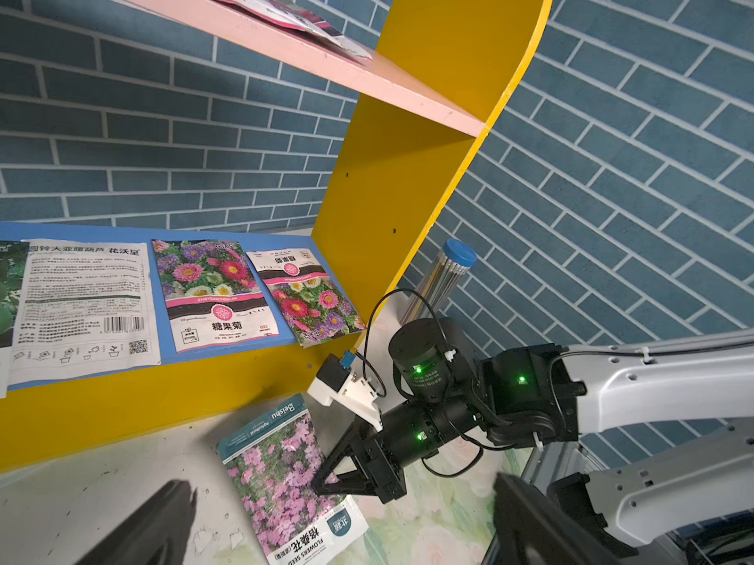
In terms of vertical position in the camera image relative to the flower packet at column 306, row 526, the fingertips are further up.
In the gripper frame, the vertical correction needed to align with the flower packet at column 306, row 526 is 0.295 meters down.
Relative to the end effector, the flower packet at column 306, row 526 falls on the left.
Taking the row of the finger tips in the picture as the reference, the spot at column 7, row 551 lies below it.
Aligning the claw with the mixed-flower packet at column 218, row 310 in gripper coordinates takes 0.144 meters left and 0.087 meters down.
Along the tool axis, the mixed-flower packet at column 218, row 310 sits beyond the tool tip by 0.264 meters.
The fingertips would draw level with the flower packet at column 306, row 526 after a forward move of 0.156 meters.
